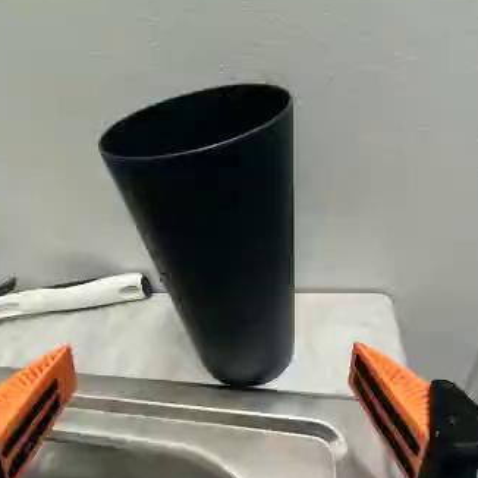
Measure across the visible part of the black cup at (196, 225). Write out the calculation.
True size ≈ 14.6 cm
Endpoints: (196, 93), (196, 346)
Size in the image = 346 - 93 = 253 px
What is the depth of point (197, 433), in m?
0.221
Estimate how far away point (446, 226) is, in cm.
22.8
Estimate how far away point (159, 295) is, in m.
0.328
